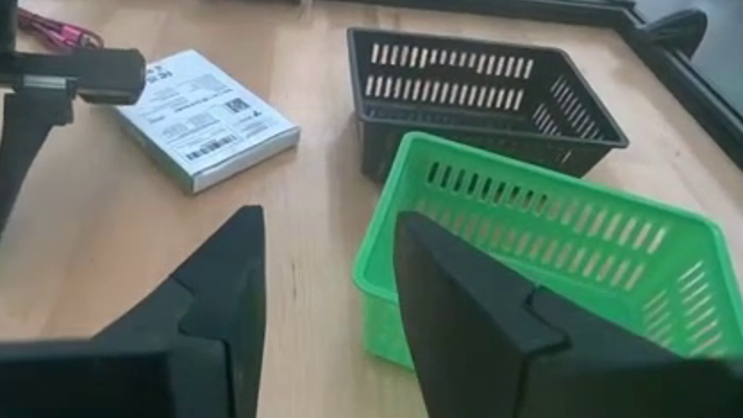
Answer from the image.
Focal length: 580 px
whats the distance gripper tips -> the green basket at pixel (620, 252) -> 24.4 centimetres
